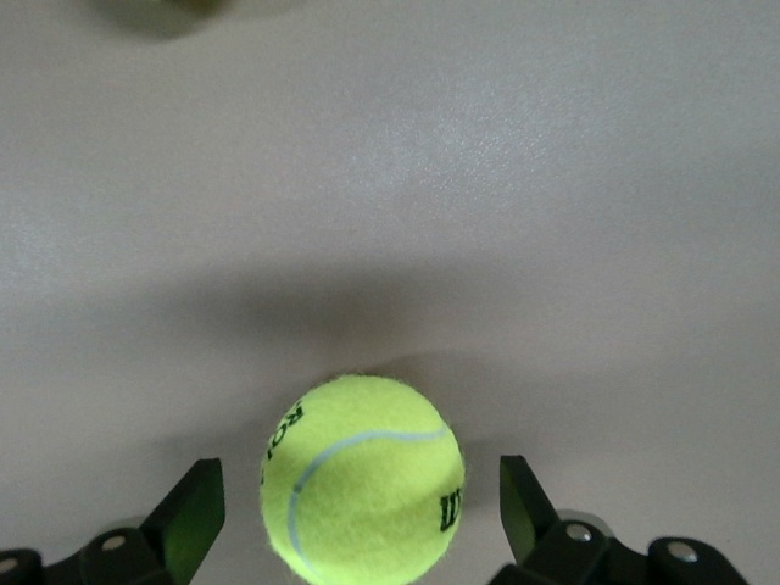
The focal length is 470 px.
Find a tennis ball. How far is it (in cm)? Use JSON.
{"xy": [361, 484], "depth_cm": 13.4}
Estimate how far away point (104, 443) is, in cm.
18.8
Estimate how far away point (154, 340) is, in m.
0.18
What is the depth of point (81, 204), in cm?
17.4
